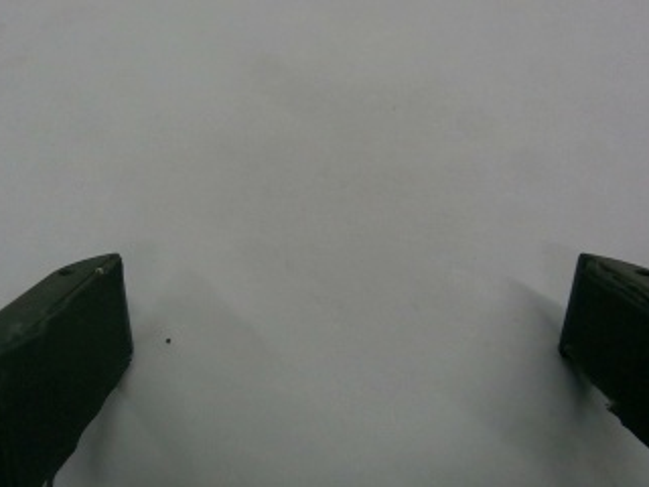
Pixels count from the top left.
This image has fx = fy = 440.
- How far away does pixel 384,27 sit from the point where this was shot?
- ~14.0 centimetres
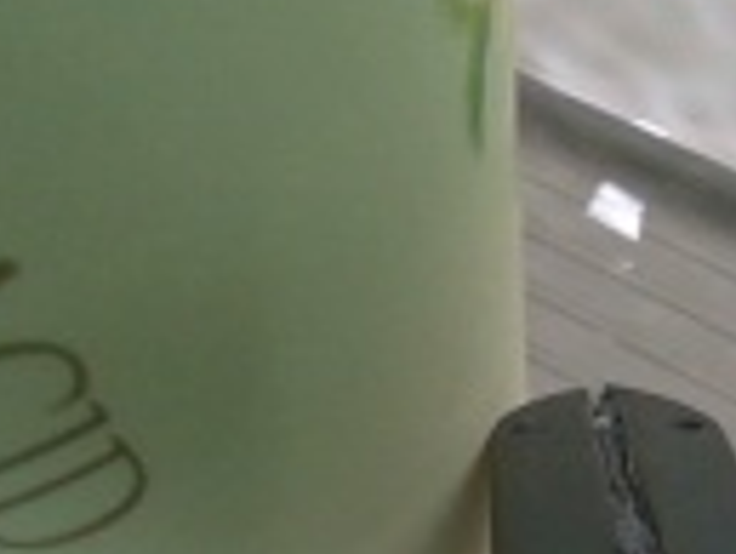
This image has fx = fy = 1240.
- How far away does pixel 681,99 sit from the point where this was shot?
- ~20.8 centimetres
